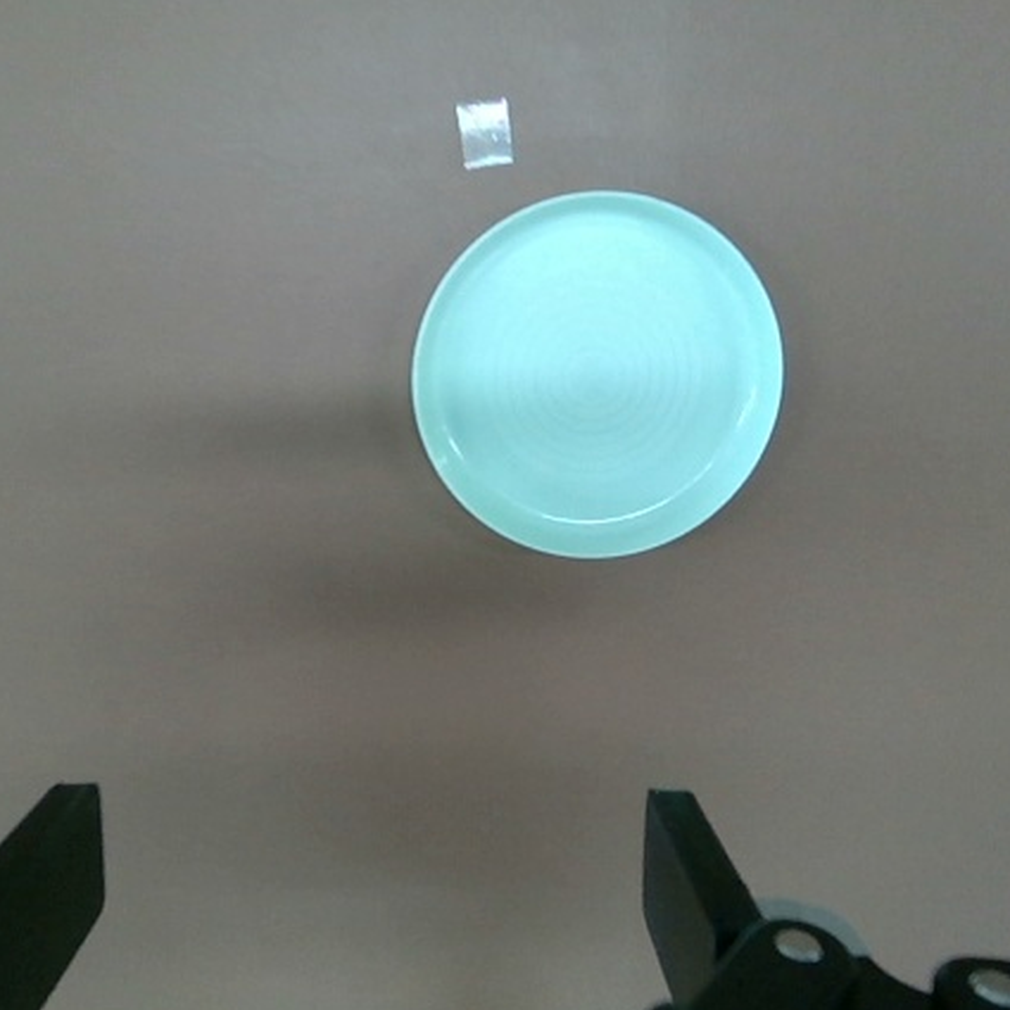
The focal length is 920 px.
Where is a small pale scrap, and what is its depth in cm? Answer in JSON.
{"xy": [483, 120], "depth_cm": 44.5}
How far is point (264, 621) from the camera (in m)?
0.511
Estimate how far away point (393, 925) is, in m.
0.559
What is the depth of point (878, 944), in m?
0.559
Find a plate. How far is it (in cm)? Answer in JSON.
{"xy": [600, 350], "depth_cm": 46.9}
